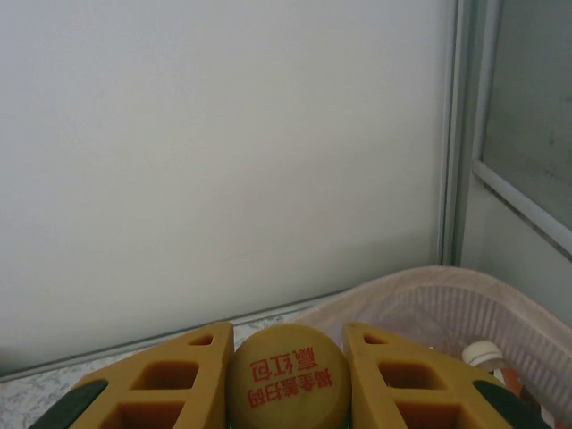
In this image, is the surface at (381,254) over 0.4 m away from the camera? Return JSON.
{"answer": true}
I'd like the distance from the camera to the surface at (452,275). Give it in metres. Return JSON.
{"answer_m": 0.310}
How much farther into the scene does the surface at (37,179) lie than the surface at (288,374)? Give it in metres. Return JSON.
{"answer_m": 0.464}
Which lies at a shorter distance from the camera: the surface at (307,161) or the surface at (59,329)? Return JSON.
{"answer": "surface at (307,161)"}
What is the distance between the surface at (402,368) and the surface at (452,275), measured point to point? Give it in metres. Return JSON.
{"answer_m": 0.269}
